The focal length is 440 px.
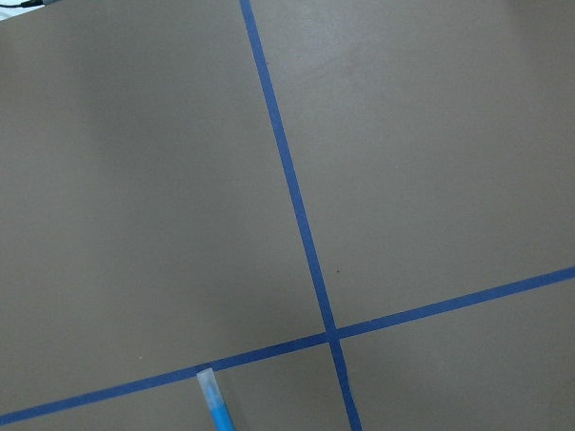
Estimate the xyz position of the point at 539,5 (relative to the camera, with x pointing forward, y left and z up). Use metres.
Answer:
(0.421, -0.242, 0.203)

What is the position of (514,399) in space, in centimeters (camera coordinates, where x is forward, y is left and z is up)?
(40.4, -21.0, -17.0)

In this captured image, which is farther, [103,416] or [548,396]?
[103,416]

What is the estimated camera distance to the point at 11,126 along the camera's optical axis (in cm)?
45.2

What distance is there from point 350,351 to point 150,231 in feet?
0.745

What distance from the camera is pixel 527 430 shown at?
15.82 inches

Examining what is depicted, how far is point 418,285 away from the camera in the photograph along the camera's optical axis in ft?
1.363

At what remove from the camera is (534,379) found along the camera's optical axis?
40.4cm

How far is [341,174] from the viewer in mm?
426

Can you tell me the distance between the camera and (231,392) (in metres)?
0.422

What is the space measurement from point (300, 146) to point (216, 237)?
12.2 centimetres

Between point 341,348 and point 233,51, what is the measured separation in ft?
1.017

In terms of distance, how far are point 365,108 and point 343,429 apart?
30.7cm

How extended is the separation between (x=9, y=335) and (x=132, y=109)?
0.851 ft

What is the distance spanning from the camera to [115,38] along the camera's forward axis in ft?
1.473

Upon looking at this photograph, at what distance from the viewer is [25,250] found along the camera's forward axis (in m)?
0.444

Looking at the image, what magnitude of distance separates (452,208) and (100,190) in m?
0.346

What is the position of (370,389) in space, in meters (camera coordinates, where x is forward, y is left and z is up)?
(0.414, -0.079, -0.164)

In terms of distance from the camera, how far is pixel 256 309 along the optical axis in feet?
1.394
